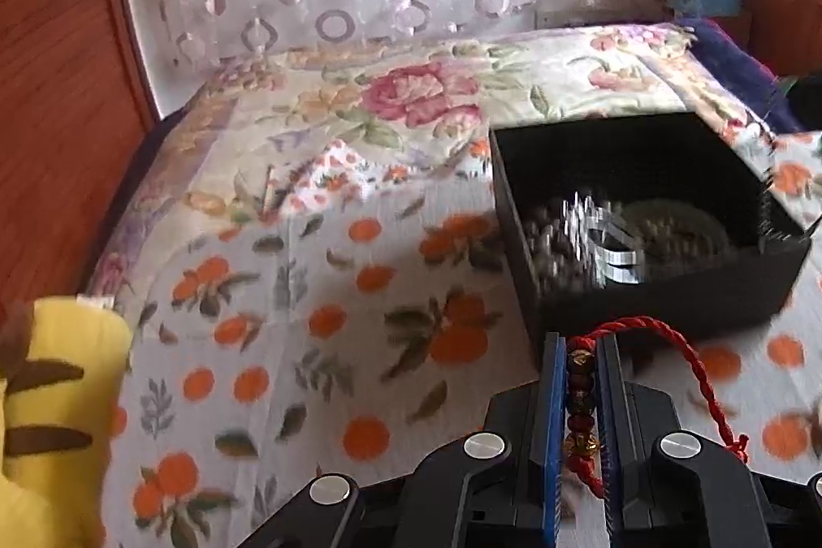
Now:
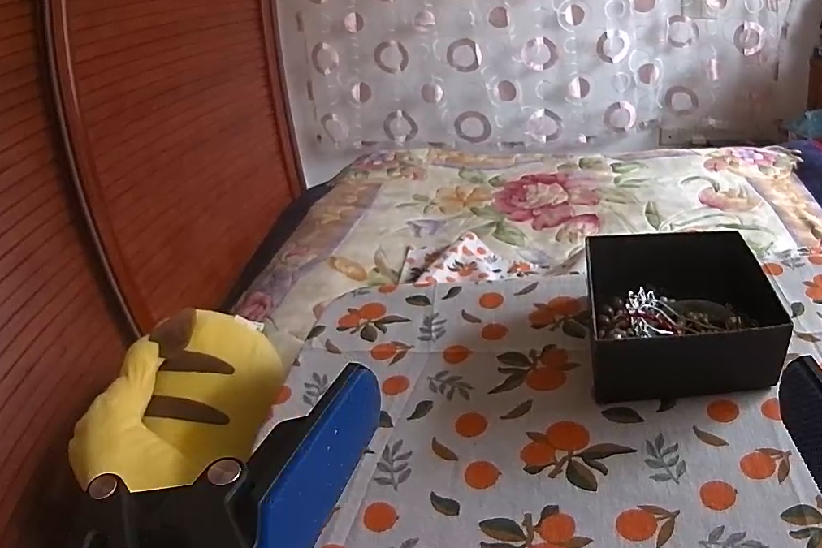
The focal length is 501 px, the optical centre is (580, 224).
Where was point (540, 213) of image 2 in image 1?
[413, 109]
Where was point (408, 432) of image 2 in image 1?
[281, 463]
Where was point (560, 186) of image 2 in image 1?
[433, 77]
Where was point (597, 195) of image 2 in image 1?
[475, 82]
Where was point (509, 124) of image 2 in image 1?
[373, 19]
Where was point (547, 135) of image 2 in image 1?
[414, 26]
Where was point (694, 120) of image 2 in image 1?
[572, 1]
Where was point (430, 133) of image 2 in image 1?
[289, 37]
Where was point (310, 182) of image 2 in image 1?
[164, 111]
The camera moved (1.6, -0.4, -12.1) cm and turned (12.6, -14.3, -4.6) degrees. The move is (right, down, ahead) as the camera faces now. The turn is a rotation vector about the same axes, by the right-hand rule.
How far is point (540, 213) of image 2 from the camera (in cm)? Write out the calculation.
Same point in image 1: (413, 109)
Lens distortion: too large to triangulate
Estimated depth ≈ 118.2 cm
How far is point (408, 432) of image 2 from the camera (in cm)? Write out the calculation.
Same point in image 1: (281, 463)
Lens distortion: too large to triangulate
Estimated depth ≈ 29.2 cm
